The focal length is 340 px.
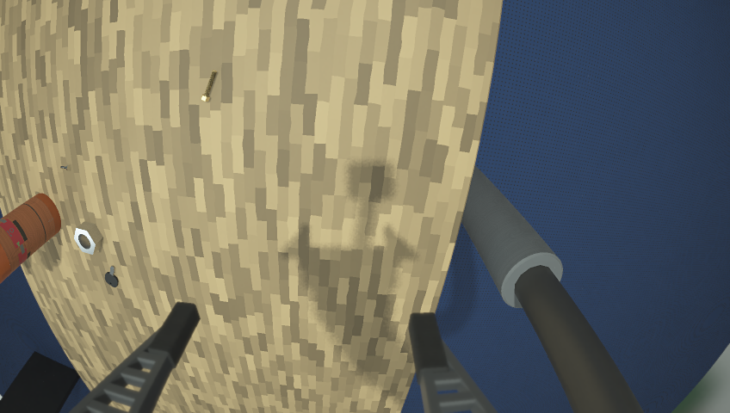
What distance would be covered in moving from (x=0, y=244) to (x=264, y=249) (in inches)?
14.16

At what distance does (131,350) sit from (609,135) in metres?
1.472

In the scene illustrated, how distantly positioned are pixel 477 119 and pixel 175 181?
33.2cm

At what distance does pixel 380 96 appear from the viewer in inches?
12.14

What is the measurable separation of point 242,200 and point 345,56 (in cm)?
18.6

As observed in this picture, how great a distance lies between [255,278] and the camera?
39.7cm

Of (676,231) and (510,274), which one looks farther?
(676,231)

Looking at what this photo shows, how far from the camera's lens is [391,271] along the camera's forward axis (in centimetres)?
39.4

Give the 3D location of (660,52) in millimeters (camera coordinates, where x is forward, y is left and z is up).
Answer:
(817, -1090, 570)

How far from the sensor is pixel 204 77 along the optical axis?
293mm

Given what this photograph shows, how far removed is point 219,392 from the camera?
0.513 m

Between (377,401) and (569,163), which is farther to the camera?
(569,163)

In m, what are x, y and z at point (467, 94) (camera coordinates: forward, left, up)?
(0.307, -0.099, 0.109)

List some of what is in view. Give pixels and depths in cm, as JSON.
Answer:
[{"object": "key", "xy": [111, 277], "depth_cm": 39.5}, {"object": "nut", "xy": [91, 234], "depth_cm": 34.9}, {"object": "bottle", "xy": [27, 231], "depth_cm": 28.7}, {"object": "bolt", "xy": [208, 88], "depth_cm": 29.3}]

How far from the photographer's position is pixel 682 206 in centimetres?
109.8

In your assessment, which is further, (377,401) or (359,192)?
(377,401)

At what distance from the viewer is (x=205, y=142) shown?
12.67 inches

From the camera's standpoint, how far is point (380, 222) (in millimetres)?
366
